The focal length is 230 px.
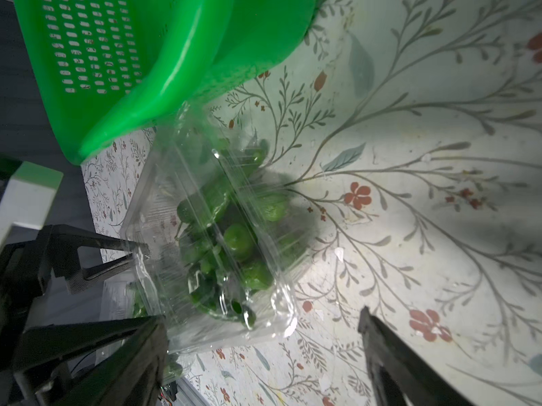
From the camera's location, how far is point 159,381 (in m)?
0.089

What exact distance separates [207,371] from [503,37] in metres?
0.414

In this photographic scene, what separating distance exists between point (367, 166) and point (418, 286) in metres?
0.067

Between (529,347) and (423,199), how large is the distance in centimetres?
7.3

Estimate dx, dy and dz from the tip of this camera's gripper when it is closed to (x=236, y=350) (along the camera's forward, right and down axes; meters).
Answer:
(0.168, -0.038, 0.109)

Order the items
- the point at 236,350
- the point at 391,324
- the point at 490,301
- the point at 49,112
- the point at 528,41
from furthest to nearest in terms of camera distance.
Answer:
the point at 236,350 > the point at 49,112 > the point at 391,324 > the point at 490,301 > the point at 528,41

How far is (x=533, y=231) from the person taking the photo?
9.5 centimetres

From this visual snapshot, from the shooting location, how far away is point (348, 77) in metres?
0.127

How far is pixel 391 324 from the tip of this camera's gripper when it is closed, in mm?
89

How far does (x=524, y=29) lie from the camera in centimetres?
8.5

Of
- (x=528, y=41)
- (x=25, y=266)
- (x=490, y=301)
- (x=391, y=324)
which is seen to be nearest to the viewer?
(x=528, y=41)

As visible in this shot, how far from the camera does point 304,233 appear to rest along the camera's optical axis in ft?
0.553

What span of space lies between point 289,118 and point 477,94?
9.6 centimetres

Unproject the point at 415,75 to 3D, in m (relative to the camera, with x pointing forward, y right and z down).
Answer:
(0.108, 0.068, -0.057)

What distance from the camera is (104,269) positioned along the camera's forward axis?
0.764 ft

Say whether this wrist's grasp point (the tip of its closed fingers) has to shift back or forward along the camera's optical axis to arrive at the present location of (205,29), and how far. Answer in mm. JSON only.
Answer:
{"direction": "back", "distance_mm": 23}

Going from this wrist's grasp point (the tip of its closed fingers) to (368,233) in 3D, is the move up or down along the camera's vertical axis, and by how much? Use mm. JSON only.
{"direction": "up", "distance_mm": 32}

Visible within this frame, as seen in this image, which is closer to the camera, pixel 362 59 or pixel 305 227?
pixel 362 59

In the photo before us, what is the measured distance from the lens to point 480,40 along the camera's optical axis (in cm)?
9.3

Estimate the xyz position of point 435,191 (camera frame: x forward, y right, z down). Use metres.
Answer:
(0.113, 0.080, -0.005)

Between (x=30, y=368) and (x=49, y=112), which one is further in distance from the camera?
(x=49, y=112)

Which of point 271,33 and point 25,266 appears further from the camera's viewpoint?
point 25,266

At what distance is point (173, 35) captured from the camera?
0.250 ft

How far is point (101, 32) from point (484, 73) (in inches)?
12.13

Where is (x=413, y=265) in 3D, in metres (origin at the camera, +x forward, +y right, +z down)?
(0.126, 0.078, 0.032)

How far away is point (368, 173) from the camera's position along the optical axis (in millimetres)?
131

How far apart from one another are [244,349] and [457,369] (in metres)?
0.194
